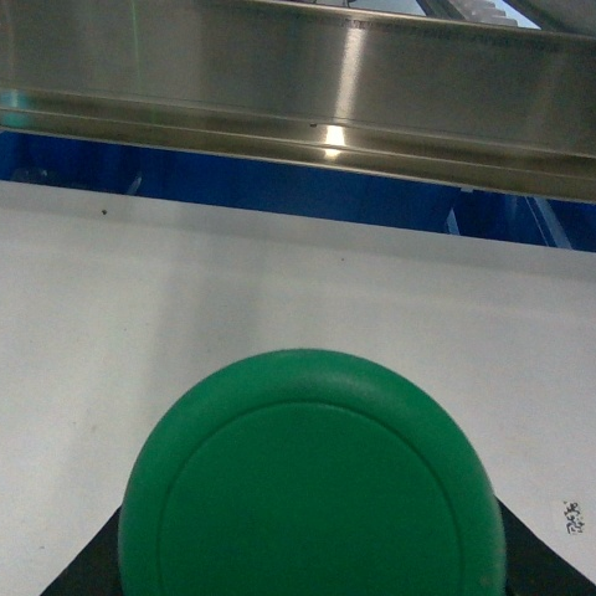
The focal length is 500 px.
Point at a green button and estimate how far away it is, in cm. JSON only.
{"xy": [312, 482], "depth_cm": 6.3}
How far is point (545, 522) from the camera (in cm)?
28.5
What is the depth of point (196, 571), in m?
0.063
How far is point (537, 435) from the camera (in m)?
0.322
